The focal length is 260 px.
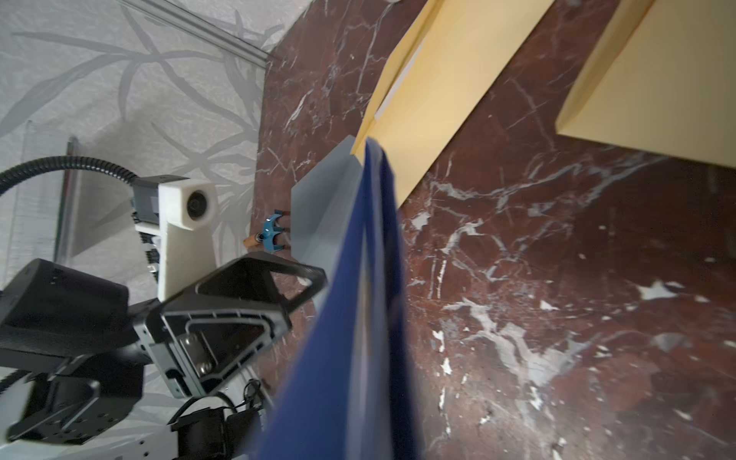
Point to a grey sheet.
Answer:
(323, 206)

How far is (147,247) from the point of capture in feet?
0.62

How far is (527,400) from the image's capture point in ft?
0.57

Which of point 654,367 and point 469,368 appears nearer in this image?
point 654,367

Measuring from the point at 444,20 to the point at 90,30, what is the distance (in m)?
0.73

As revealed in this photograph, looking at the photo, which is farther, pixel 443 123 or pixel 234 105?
pixel 234 105

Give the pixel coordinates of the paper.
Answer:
[358,318]

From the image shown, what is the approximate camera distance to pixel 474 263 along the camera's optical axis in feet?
0.69

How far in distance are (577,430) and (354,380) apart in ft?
0.53

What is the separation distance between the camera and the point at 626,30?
14.6cm

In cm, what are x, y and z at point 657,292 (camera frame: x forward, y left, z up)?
(13.4, -15.5, -2.9)

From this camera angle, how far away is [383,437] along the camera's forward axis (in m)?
0.06

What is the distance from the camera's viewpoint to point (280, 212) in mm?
511

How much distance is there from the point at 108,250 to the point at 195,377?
611 mm

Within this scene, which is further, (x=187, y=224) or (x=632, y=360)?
(x=187, y=224)

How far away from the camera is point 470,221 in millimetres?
215

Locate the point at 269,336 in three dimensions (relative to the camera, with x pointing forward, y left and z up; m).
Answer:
(0.168, 0.059, -0.064)

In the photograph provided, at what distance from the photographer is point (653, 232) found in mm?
137

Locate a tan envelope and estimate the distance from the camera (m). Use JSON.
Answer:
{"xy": [450, 79], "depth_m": 0.237}

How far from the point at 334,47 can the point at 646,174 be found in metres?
0.41
